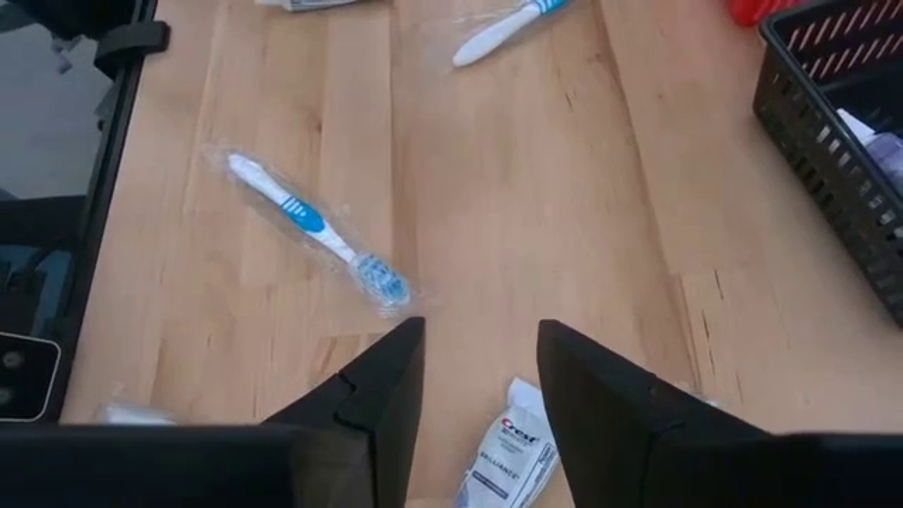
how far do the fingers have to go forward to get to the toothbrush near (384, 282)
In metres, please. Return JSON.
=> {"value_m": 0.115}
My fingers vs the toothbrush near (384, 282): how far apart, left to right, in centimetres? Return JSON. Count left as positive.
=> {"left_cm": 4.3}
